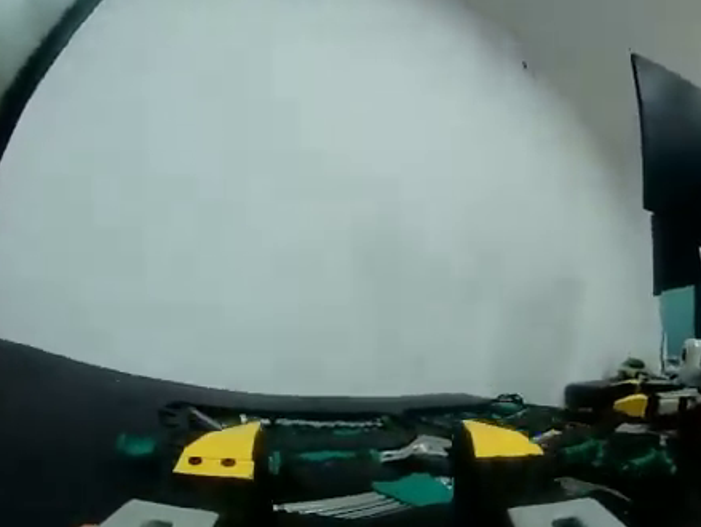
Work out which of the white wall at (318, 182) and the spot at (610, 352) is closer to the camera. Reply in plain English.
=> The white wall at (318, 182).
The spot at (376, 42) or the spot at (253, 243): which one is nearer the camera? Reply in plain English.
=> The spot at (253, 243) is in front.
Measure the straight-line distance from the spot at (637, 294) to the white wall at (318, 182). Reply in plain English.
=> It's about 229.4 cm.
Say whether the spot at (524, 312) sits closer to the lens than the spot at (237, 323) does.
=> No.
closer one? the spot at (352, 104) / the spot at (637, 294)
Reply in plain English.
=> It looks like the spot at (352, 104) is nearer.
